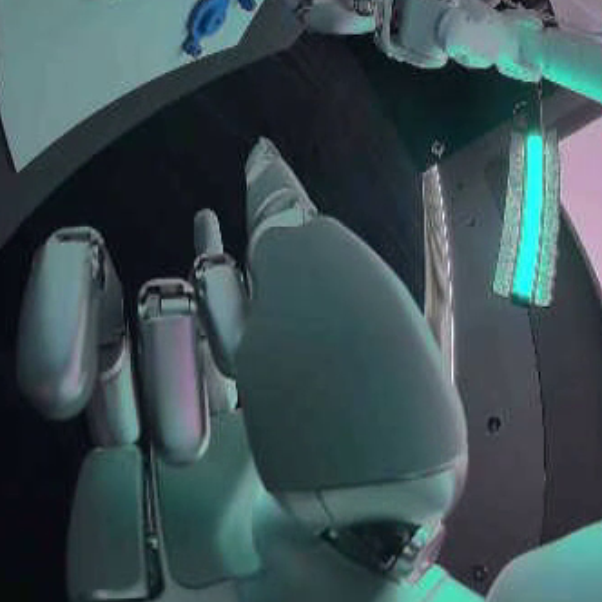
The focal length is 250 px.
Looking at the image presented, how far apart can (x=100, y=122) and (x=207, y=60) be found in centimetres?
21.2

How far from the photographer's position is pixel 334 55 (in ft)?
5.585

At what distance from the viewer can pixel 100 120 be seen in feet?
0.629

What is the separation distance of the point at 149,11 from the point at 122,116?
0.475 ft

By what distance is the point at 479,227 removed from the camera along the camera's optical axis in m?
1.657

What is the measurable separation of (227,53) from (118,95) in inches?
10.21

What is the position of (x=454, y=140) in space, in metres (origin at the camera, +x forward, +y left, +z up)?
(2.244, -1.792, 1.387)

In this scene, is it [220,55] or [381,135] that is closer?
[220,55]

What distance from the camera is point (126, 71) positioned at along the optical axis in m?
0.162

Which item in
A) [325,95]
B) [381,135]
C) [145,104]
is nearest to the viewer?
[145,104]

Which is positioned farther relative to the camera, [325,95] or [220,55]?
[325,95]

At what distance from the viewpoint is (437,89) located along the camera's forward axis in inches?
79.48

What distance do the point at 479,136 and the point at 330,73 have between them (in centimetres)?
184.2

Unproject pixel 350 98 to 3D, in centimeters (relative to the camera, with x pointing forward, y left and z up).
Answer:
(167.4, -43.5, 128.5)

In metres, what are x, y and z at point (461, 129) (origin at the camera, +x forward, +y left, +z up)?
(2.140, -1.848, 1.452)

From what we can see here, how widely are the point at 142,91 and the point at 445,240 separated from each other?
7.255 ft

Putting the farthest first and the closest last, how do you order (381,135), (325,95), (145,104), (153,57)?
(381,135) > (325,95) > (145,104) > (153,57)

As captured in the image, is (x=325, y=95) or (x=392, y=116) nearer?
(x=325, y=95)

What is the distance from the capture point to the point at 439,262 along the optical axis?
5.918 ft

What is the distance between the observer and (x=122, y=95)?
0.185m

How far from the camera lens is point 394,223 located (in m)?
1.646

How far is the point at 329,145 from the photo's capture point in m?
1.260

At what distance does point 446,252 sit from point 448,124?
1.362 meters
